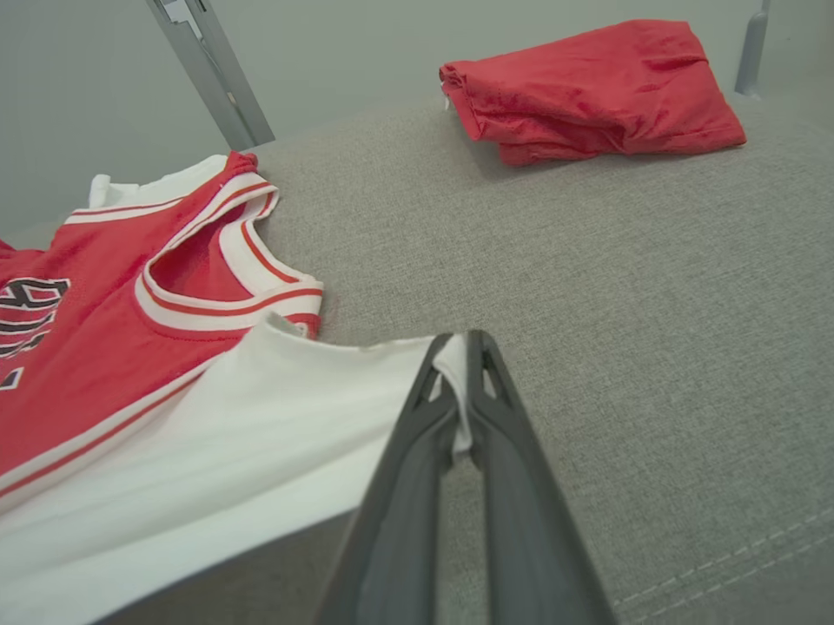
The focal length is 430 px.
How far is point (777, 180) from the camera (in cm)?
23.0
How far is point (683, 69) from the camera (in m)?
0.27
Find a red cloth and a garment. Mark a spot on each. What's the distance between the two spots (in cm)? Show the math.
Red cloth: pixel (576, 98), depth: about 24.7 cm
Garment: pixel (16, 306), depth: about 24.8 cm
Difference in the image plane: about 35.6 cm
Depth difference = 24.8 - 24.7 = 0.1 cm
Straight-line distance = sqrt(difference in the image plane^2 + depth difference^2) = sqrt(35.6^2 + 0.1^2) = 35.6 cm
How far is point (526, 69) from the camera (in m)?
0.27
